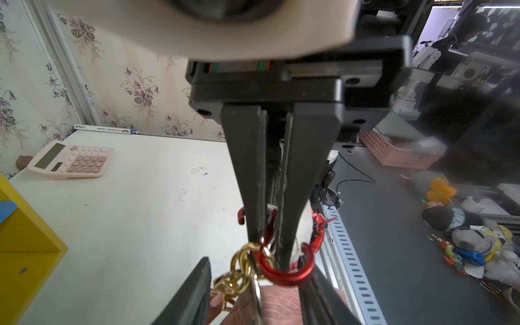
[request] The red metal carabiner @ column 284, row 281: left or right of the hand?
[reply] right
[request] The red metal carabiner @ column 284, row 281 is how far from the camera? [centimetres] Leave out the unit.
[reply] 7
